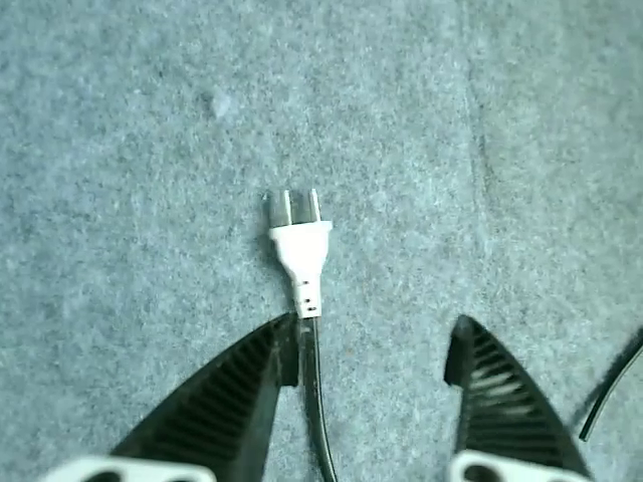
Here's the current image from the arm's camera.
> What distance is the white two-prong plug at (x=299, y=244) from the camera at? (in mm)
179mm
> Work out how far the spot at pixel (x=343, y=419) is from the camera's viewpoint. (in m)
0.191m
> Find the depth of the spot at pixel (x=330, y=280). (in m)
0.193m
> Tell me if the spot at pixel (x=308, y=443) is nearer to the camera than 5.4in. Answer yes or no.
No
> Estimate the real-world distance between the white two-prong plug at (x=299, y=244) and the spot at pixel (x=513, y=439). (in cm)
11.3cm
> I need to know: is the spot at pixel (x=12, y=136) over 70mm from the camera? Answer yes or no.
Yes
